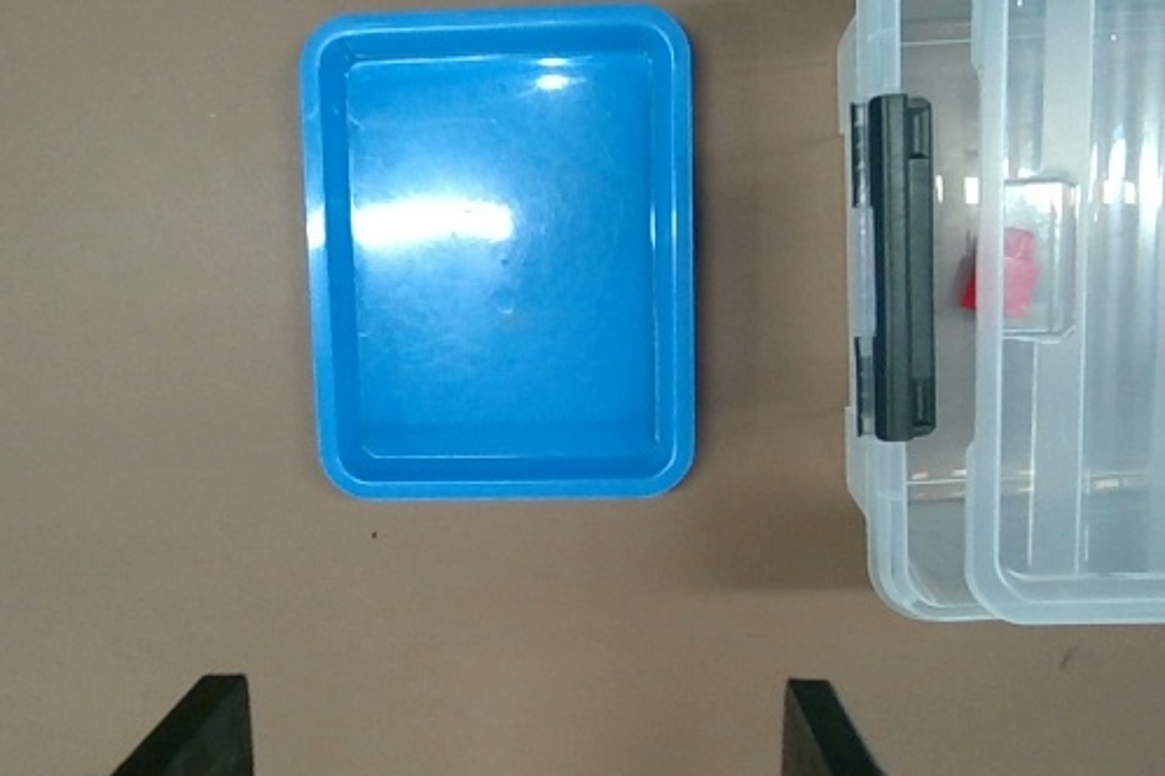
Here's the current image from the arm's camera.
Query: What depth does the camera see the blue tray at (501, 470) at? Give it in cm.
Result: ~65.8 centimeters.
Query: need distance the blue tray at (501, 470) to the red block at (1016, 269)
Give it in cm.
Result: ~36.1 centimeters.
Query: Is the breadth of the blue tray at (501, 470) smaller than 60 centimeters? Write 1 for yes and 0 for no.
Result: 1
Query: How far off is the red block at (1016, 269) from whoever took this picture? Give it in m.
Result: ~0.464 meters.
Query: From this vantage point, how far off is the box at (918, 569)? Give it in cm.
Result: ~51.0 centimeters.
